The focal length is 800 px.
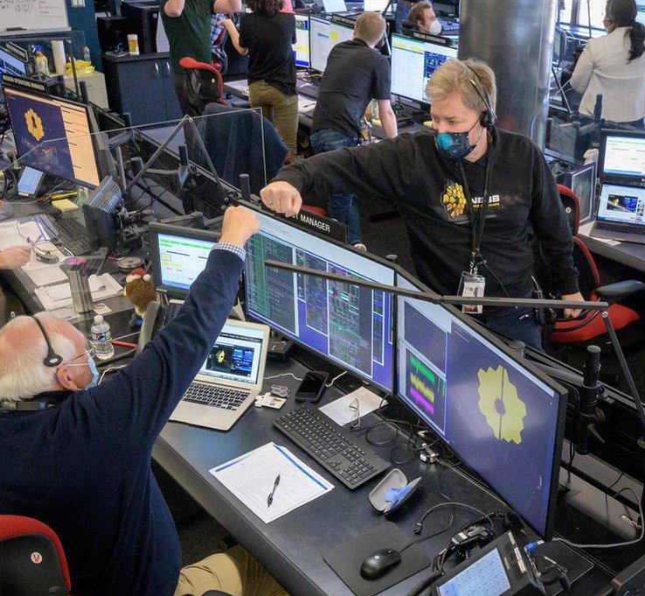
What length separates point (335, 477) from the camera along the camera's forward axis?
209 cm

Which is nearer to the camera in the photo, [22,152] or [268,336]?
[268,336]

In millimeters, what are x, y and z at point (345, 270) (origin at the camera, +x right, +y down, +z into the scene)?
(63, -74, 2189)

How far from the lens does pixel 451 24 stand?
7.80 metres

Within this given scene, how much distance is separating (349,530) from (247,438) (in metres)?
0.47

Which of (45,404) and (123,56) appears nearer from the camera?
(45,404)

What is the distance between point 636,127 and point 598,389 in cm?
375

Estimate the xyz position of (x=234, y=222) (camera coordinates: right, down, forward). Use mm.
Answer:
(-223, -191, 2019)

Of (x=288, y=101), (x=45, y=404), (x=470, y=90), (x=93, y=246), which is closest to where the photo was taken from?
(x=45, y=404)

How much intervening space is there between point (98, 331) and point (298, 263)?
816mm

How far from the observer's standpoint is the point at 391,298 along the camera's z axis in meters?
2.05

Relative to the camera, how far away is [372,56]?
4522mm

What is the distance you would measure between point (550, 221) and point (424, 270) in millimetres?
449

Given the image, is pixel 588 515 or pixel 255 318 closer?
pixel 588 515

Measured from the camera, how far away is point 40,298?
3.08 meters

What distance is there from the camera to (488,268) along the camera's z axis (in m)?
2.65

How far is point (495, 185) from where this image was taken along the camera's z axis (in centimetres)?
258

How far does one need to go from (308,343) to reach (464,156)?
2.54ft

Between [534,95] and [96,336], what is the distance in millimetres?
2525

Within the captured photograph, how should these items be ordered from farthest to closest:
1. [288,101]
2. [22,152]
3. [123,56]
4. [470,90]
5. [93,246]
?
[123,56] → [288,101] → [22,152] → [93,246] → [470,90]

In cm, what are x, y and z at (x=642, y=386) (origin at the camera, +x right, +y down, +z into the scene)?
(150, 41, 379)

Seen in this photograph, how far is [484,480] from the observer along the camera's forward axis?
1.88m

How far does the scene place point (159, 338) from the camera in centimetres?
177
